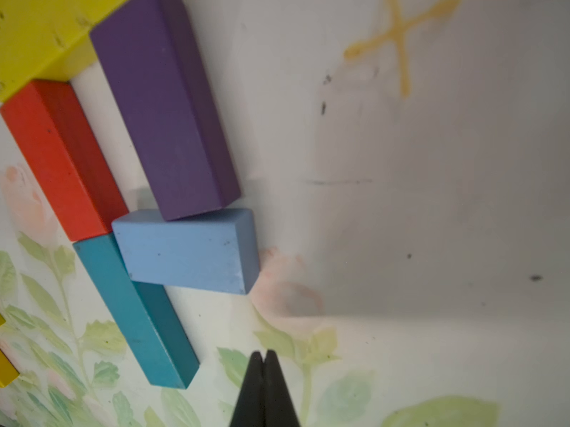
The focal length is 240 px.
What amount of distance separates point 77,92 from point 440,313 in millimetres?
164

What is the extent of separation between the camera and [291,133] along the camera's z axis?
0.262 feet

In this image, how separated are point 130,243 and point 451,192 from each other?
0.118 meters

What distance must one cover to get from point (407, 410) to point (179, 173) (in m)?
0.132

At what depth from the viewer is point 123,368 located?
0.551 ft

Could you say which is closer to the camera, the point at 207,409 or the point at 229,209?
the point at 229,209

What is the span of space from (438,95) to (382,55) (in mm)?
18

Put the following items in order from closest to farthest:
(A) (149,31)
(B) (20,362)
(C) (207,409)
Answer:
1. (A) (149,31)
2. (C) (207,409)
3. (B) (20,362)

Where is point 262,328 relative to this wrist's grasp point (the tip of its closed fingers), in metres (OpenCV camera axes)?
(-0.003, -0.001, 0.020)

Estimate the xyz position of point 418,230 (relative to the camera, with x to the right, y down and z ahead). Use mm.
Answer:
(42, 5, 81)

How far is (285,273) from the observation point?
0.326 ft

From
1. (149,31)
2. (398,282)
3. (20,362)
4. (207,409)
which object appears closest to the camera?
(149,31)

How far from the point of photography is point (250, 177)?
88 mm

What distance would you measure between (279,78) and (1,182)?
0.180 meters

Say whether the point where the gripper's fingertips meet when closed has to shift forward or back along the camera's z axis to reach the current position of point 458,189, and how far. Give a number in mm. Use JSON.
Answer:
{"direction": "back", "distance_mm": 19}

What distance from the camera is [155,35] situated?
6.7cm

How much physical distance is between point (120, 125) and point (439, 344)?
0.491ft

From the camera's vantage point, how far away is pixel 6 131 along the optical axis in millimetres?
115

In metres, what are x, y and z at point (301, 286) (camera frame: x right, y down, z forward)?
(0.006, 0.028, 0.099)

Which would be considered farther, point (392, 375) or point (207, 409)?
point (207, 409)

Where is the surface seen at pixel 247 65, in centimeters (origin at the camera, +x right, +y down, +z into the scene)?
(-1.2, -4.3, 7.6)

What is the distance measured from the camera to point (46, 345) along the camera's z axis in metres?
0.194

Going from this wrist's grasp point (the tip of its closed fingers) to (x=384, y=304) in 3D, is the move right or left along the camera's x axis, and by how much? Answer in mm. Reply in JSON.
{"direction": "right", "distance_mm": 45}

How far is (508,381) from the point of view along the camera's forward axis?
9.1 centimetres

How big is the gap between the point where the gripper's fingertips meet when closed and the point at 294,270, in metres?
0.034

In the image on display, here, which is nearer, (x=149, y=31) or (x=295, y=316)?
(x=149, y=31)

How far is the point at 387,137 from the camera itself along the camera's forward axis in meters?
0.074
